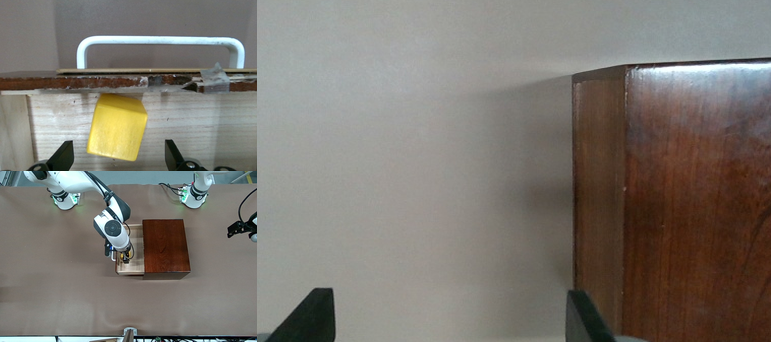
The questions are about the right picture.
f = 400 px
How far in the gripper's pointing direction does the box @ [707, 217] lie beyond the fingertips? 0.207 metres
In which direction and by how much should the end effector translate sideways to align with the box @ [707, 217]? 0.230 metres right
